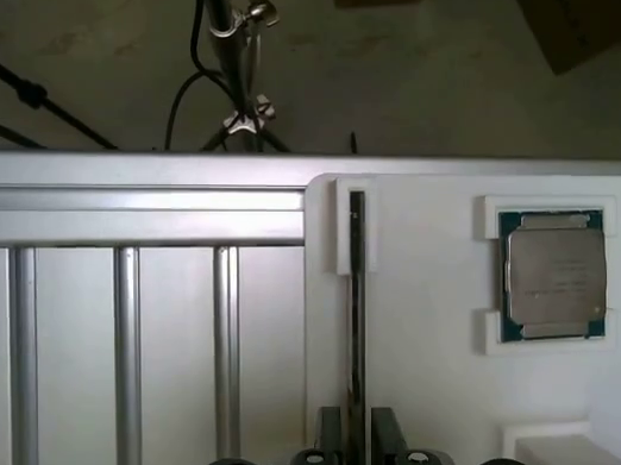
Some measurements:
I'm wondering how far the surface at (512, 173) is from the white plastic holder at (431, 362).
(A) 8.9 centimeters (B) 4.7 centimeters (C) 2.5 centimeters (D) 1.3 centimeters

(A) 8.9 centimeters

Which one is farther, camera-wise: the surface at (132, 448) or the surface at (370, 27)?
(A) the surface at (132, 448) (B) the surface at (370, 27)

(B) the surface at (370, 27)

Find which of the surface at (394, 199) and the surface at (490, 14) lies farther from the camera.
(A) the surface at (490, 14) (B) the surface at (394, 199)

(A) the surface at (490, 14)

Please report the distance between the lens and the surface at (512, 173).
(A) 12.5 centimeters (B) 20.1 centimeters

(B) 20.1 centimeters

Distance of the white plastic holder at (431, 362) from camera < 24 centimeters?
(A) Yes (B) No

(A) Yes

Distance of the surface at (522, 239) from the lens?
(A) 18.4 centimeters (B) 28.0 centimeters

(A) 18.4 centimeters

From this vantage point, how far off is the surface at (390, 247)?
(A) 38.6 centimeters (B) 19.2 centimeters

(B) 19.2 centimeters

